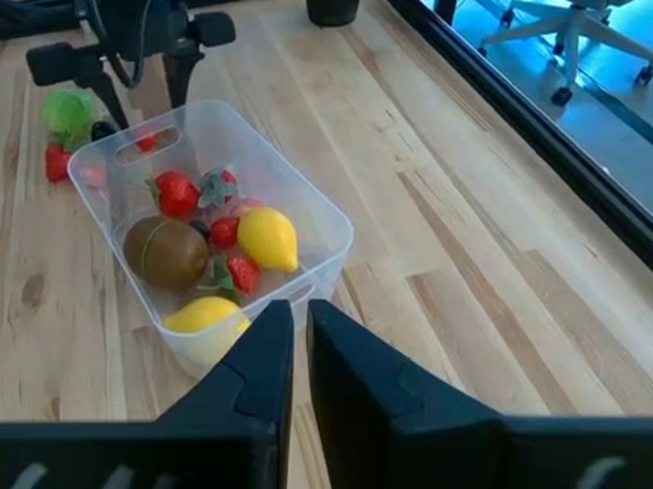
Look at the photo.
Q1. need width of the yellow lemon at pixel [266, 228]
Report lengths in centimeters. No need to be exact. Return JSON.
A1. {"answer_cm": 4}

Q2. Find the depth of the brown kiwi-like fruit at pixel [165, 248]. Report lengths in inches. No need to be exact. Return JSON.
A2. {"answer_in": 14}

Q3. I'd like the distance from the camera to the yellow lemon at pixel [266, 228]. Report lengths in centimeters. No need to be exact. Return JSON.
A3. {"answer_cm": 33}

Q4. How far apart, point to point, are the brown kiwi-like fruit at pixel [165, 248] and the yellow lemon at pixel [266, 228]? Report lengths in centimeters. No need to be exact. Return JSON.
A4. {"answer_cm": 8}

